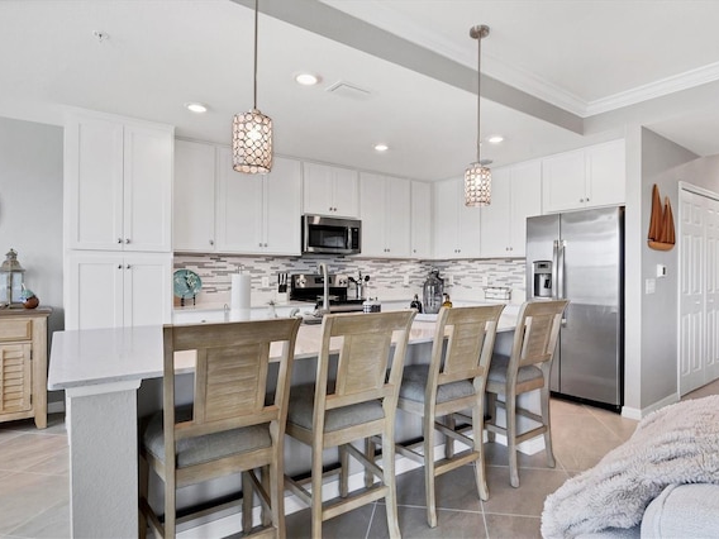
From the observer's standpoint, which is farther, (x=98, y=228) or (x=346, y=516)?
(x=98, y=228)

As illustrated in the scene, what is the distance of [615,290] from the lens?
356 cm

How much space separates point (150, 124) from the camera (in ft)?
11.1

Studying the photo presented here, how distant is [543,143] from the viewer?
3.85 metres

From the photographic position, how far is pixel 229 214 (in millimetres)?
4048

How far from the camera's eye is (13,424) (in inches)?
133

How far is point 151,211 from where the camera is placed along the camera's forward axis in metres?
3.41

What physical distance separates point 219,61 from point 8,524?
2492mm

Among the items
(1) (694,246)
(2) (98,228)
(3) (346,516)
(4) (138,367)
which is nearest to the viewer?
(4) (138,367)

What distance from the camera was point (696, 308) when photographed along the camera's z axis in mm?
4251

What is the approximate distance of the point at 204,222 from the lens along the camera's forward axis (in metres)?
3.90

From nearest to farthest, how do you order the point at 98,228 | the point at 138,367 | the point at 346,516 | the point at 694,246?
1. the point at 138,367
2. the point at 346,516
3. the point at 98,228
4. the point at 694,246

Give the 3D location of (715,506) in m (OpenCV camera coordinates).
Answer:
(0.51, 0.34, 0.62)

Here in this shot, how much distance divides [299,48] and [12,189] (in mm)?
2774

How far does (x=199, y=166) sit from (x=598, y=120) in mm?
3393

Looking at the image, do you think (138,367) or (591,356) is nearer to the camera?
(138,367)

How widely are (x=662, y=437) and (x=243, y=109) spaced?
3.02 m

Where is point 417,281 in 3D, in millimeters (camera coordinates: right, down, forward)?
(750, 156, 5728)

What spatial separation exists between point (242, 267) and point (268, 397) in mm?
2624

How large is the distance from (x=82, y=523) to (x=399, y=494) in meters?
1.46

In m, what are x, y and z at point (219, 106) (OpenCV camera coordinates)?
(-0.96, -1.12, 3.07)

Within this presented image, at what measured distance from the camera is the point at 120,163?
329 centimetres

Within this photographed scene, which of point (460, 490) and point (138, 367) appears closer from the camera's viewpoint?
point (138, 367)
